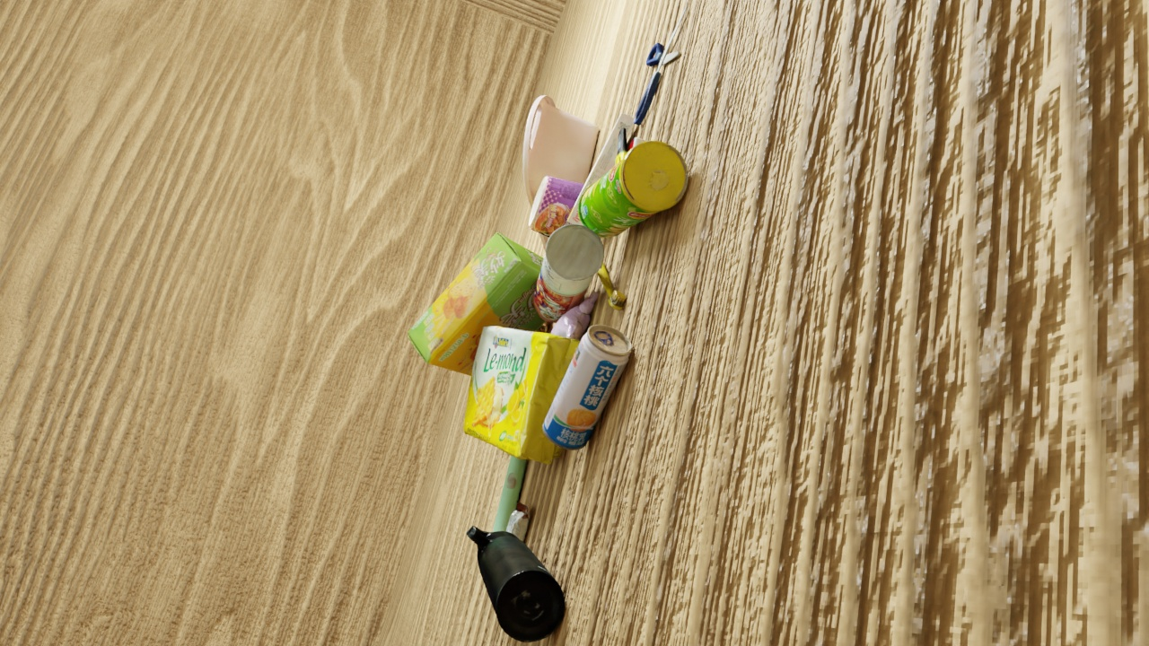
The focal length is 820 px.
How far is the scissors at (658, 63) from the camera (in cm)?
112.5
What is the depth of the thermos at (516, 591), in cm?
90.2
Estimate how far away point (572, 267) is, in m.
1.05
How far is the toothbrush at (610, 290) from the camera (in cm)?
101.6
